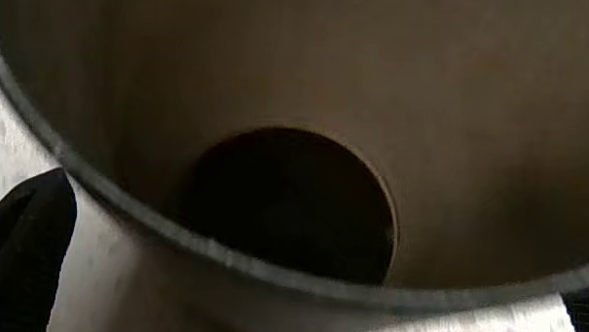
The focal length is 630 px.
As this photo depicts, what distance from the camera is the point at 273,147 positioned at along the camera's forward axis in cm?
15.4

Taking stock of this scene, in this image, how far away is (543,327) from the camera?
6.17 inches

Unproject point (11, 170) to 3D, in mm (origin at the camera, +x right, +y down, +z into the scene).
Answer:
(-73, 1, 161)

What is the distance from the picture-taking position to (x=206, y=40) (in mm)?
120

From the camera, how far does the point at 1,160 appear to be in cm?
16.1

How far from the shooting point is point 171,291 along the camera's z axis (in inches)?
5.98

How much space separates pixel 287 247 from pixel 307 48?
50 mm

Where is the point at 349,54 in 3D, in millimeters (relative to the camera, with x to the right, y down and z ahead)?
(10, -21, 126)

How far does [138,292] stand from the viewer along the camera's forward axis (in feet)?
0.495

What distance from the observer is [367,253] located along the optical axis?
15.3 cm

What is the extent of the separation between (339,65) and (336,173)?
3.3 cm

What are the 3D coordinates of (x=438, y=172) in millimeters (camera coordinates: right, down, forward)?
(28, 2, 126)

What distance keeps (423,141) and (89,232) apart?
0.085 m

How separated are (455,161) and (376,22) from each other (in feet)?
0.095

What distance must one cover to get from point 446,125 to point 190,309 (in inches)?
2.89

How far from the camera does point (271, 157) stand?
15.4cm

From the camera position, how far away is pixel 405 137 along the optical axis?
13.3 centimetres
